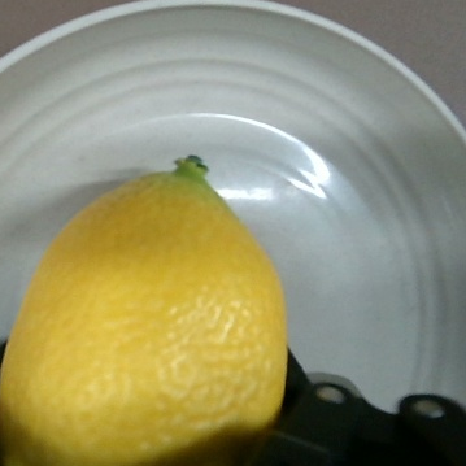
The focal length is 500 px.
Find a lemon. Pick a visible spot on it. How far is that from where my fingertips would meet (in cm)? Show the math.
Where the fingertips would meet: at (149, 351), depth ~ 16.4 cm
Lemon: at (146, 356), depth ~ 9.1 cm
Ahead = object depth - fingertip depth = 9.1 - 16.4 = -7.3 cm
Right of the fingertips ~ 0.4 cm
Down from the fingertips ~ -2.7 cm
Total distance = sqrt(ahead**2 + right**2 + down**2) = sqrt((-7.3)**2 + 0.4**2 + (-2.7)**2) = 7.8 cm
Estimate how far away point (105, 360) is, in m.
0.091
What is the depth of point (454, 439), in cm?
9.4
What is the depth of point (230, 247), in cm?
10.8
